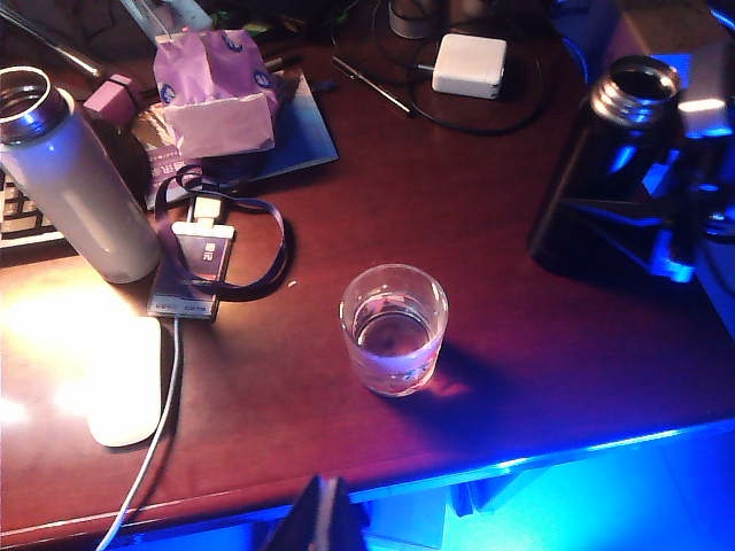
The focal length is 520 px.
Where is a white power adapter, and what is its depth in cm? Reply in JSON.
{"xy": [466, 64], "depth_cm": 61.0}
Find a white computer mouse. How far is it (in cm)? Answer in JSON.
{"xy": [124, 386], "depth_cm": 44.2}
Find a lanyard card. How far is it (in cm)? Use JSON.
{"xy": [193, 266], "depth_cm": 50.4}
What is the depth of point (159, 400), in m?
0.435
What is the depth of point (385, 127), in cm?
60.1
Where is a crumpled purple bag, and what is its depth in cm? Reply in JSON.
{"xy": [217, 86], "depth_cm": 50.7}
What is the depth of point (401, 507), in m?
1.101
